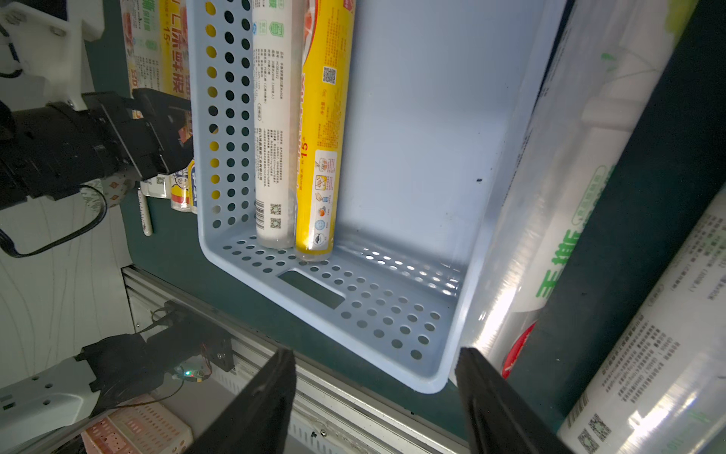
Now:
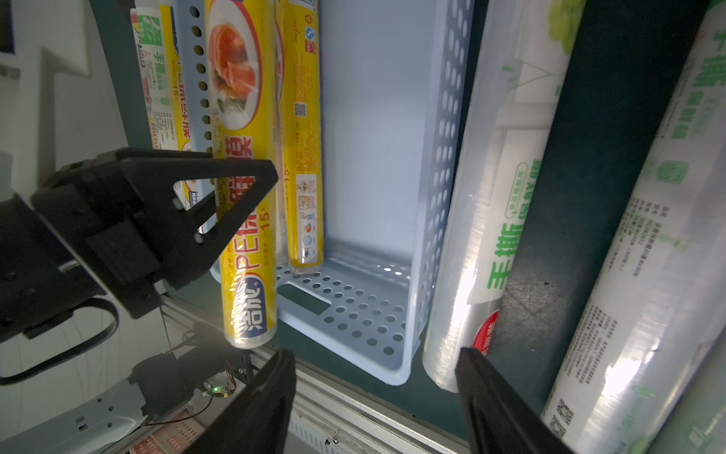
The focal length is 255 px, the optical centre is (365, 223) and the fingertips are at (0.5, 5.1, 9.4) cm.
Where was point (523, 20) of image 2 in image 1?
[638, 2]
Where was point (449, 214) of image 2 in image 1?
[501, 213]
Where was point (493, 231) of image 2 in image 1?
[554, 237]
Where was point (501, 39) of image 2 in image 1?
[601, 23]
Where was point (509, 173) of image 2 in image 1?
[585, 176]
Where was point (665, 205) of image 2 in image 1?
out of view
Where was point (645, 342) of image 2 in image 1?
[711, 368]
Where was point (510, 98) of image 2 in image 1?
[604, 91]
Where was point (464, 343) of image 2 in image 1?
[499, 351]
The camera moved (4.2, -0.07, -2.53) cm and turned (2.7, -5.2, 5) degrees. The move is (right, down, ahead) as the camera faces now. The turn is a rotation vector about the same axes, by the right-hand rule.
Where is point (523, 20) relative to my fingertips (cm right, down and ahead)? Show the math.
Same point in image 1: (638, 2)
Lens distortion: small
Corrected for the turn = (638, 2) rotated by (-2.7, 5.2, -5) degrees = (657, -24)
Shift in x = 657 − 523 = 134 px
Pixels from centre = 657 − 365 = 292 px
Depth = (focal length × move right − pixels from centre × move ahead) ÷ shift = (255 × 4.2 − 292 × (-2.53)) ÷ 134 = (1071 − (-738.76)) ÷ 134 = 1809.76 ÷ 134 = 13.5 cm
Right of the camera ≈ 8.4 cm
Down from the camera ≈ -10.1 cm
From the fingertips = (right, down, depth) − fingertips = (8.4, -10.1, 13.5) − (0.5, 5.1, 9.4) = (7.9, -15.2, 4.1) cm
Between the fingers? no
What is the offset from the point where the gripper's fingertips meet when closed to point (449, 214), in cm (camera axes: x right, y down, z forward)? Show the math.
Same point in image 1: (501, 213)
Lens distortion: small
Corrected for the turn = (501, 213) rotated by (-2.7, 5.2, -5) degrees = (531, 211)
Shift in x = 531 − 449 = 82 px
Pixels from centre = 531 − 365 = 166 px
Depth = (focal length × move right − pixels from centre × move ahead) ÷ shift = (255 × 4.2 − 166 × (-2.53)) ÷ 82 = (1071 − (-419.98)) ÷ 82 = 1490.98 ÷ 82 = 18.2 cm
Right of the camera = (x − centre x) × depth ÷ focal length = (449 − 365) × 18.2 ÷ 255 = 6.0 cm
Down from the camera = (y − centre y) × depth ÷ focal length = (214 − 223) × 18.2 ÷ 255 = -0.6 cm
From the fingertips = (right, down, depth) − fingertips = (6.0, -0.6, 18.2) − (0.5, 5.1, 9.4) = (5.5, -5.7, 8.8) cm
Between the fingers? no
